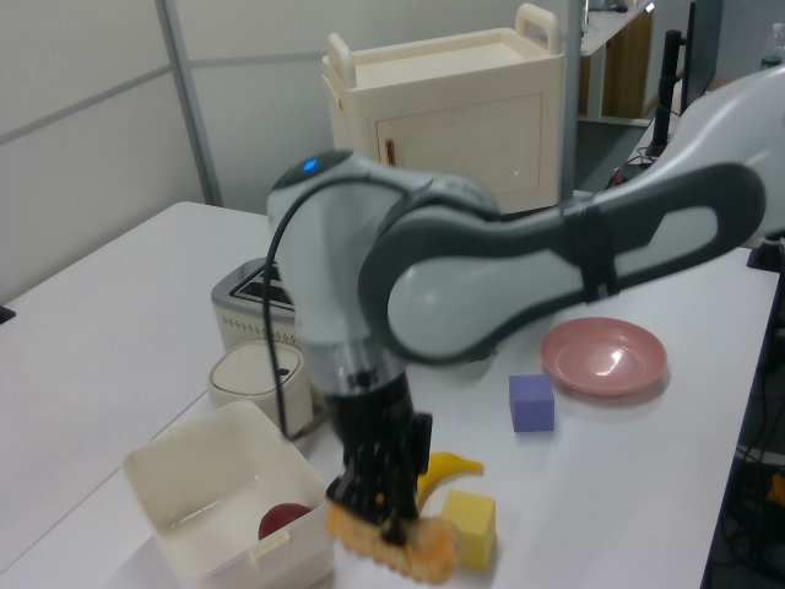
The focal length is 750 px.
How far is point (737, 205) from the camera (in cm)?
46.3
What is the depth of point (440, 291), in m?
0.460
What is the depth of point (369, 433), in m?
0.621
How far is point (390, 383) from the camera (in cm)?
62.3
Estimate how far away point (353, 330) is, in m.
0.576
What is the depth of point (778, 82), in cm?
49.3
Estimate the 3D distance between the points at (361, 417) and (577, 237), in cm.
24.8
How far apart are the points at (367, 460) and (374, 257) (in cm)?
23.0
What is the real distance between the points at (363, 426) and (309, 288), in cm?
13.1
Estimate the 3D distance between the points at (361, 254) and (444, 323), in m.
0.117
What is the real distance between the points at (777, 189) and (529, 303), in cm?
17.5
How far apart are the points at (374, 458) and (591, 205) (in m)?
0.301
